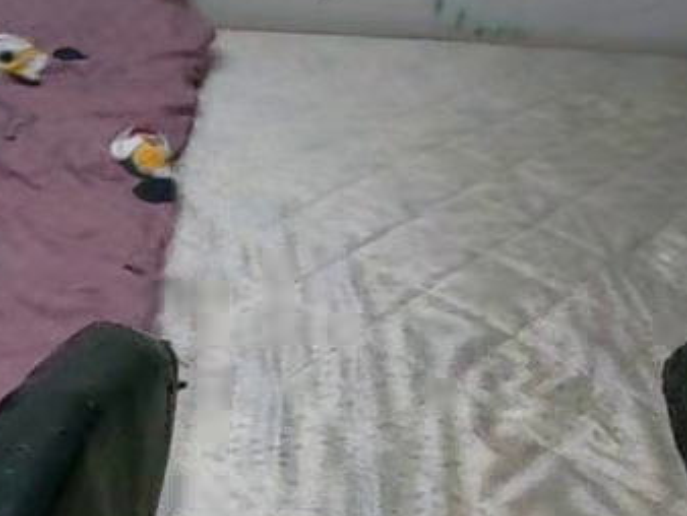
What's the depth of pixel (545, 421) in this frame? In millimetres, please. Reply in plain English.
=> Pixel (545, 421) has a depth from the camera of 641 millimetres.
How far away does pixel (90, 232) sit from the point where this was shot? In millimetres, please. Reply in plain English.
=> The distance from the camera to pixel (90, 232) is 800 millimetres.
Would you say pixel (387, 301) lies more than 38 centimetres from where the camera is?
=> yes
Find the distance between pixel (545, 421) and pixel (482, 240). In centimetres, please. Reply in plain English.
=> A string stretched from pixel (545, 421) to pixel (482, 240) would measure 26.6 centimetres.
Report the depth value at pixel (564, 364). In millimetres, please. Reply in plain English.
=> The distance between the lens and pixel (564, 364) is 700 millimetres.
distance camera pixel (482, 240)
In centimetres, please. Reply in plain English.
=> Pixel (482, 240) sits 86.3 centimetres from the camera.
